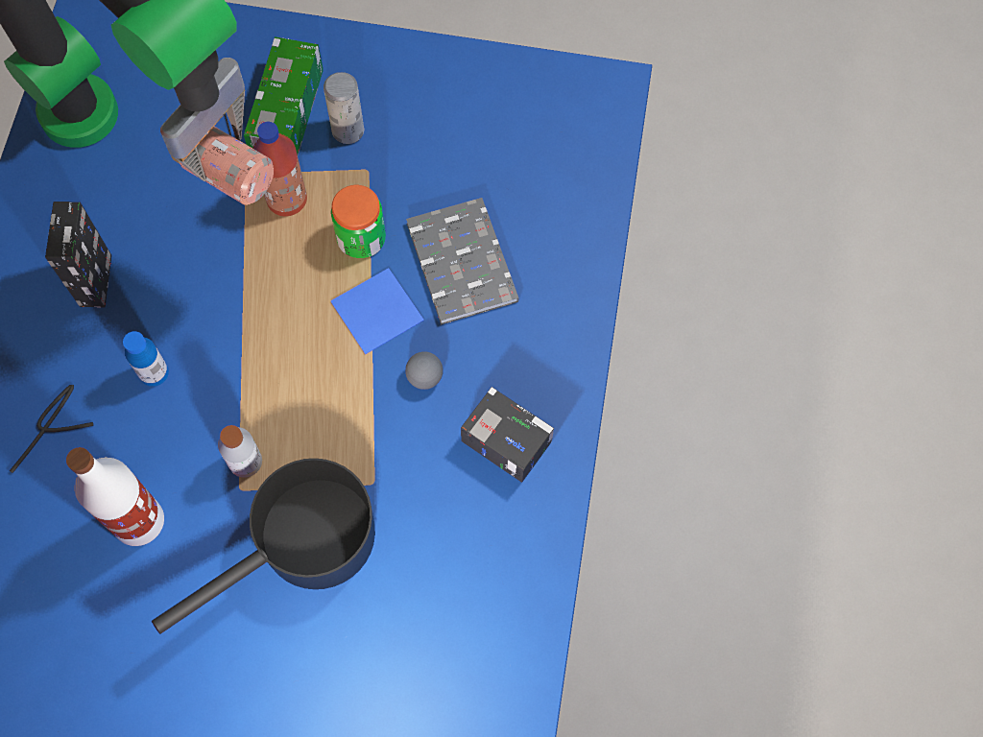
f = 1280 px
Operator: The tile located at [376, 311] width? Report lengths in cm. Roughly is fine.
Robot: 10 cm
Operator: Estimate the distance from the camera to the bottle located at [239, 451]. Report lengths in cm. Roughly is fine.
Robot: 180 cm
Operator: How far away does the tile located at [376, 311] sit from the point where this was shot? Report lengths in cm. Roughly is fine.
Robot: 199 cm
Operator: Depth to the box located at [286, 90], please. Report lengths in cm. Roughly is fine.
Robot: 205 cm
